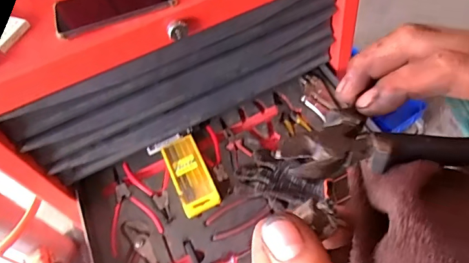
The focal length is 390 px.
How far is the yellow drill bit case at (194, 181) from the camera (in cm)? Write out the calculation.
Edges: (174, 139), (206, 211)
Real size ~ 15.3 cm
Apparent size = sqrt((206 - 174)**2 + (211 - 139)**2) = 79 px
Depth = focal length * real size / apparent size = 390 * 15.3 / 79 = 75.5 cm
